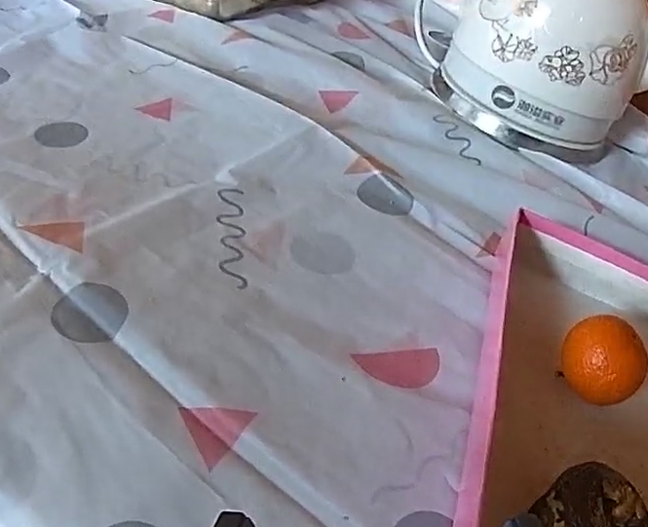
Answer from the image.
Estimate the camera's range to the point at x=74, y=181.
278 millimeters
Give me the depth of the point at x=511, y=29.
389 millimeters
Which object has the greater depth, the point at x=114, y=120 or the point at x=271, y=394?
the point at x=114, y=120
Which lies at a shorter distance from the camera: the point at x=94, y=354 or the point at x=603, y=490?
the point at x=603, y=490
Estimate the distance from the camera to the point at x=267, y=393.
208 millimeters
